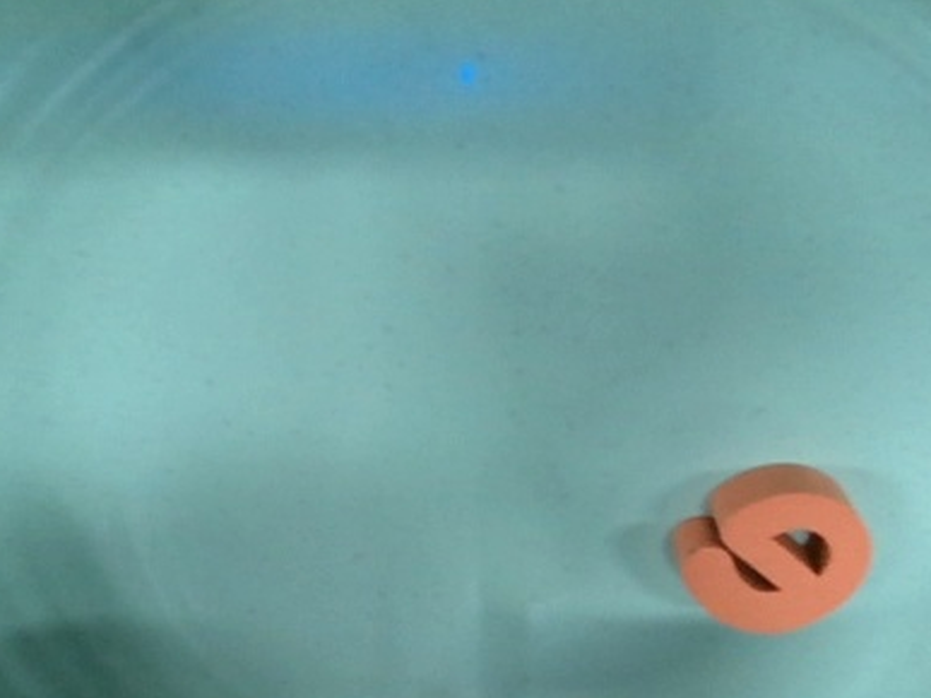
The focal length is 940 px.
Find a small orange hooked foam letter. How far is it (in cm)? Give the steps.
Location: (780, 554)
Opposite edges: (699, 600), (847, 501)
Apparent size = sqrt((847 - 699)^2 + (600 - 501)^2) = 178 px
Physical size: about 2.5 cm
Distance from the camera = focal length * physical size / apparent size = 940 * 2.5 / 178 = 13.2 cm
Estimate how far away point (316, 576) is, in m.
0.14
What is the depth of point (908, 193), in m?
0.10
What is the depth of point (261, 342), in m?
0.12
